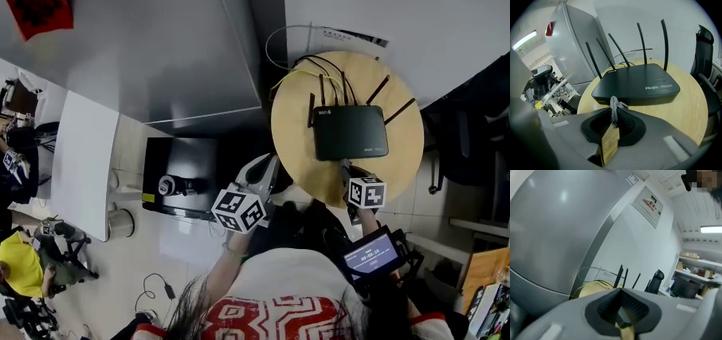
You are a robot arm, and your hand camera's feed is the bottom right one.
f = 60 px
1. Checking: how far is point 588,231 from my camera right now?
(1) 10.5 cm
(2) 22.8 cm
(2)
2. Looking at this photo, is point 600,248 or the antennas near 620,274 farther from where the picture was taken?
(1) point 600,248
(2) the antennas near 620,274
(1)
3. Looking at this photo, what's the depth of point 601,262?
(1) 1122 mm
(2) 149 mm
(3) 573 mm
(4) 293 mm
(3)
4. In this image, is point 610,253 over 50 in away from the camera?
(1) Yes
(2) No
(2)
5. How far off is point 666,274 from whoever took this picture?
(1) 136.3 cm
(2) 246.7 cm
(1)
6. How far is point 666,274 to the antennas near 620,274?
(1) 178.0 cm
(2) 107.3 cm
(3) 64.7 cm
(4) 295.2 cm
(1)
